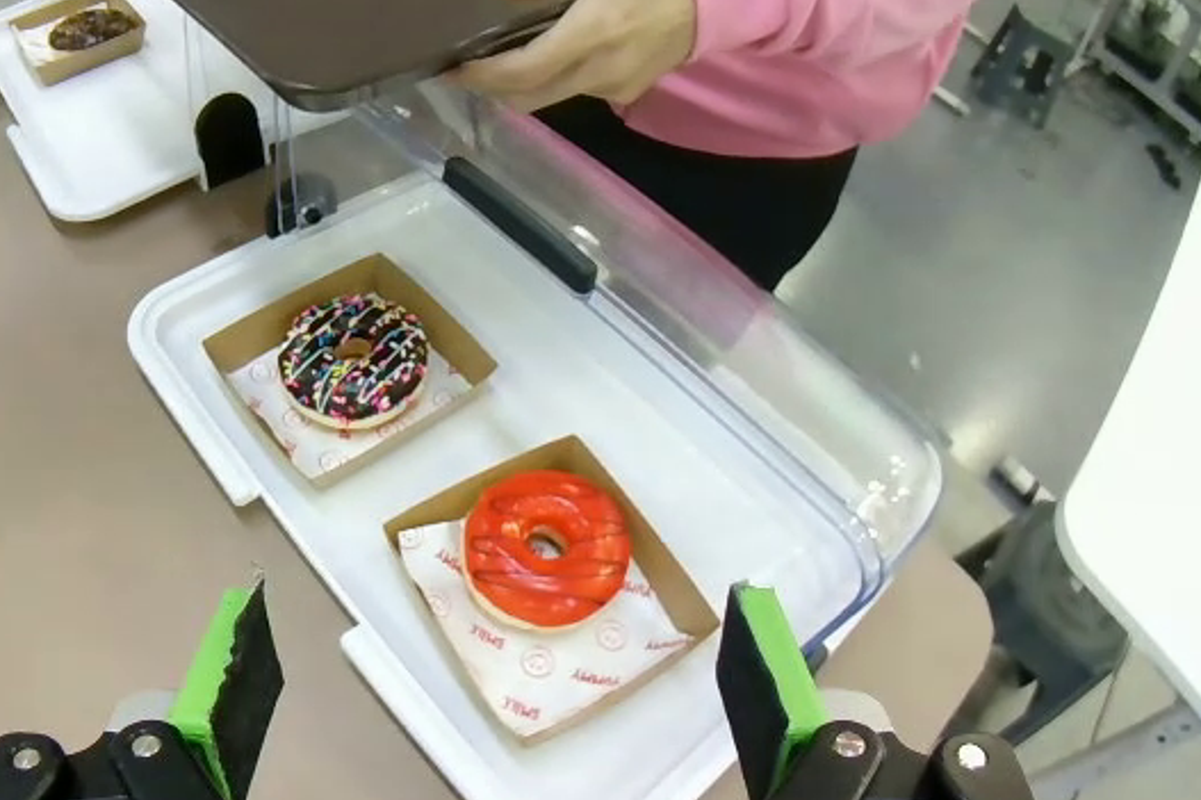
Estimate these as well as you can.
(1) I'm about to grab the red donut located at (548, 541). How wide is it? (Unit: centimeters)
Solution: 9.0 cm.
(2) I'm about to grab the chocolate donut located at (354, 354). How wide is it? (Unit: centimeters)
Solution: 9.2 cm.
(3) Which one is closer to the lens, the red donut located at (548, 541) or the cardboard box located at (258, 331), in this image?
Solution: The red donut.
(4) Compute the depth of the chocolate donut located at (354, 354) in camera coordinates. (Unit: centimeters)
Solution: 50.4 cm.
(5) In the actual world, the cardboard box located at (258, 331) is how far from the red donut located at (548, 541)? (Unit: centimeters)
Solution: 23.1 cm.
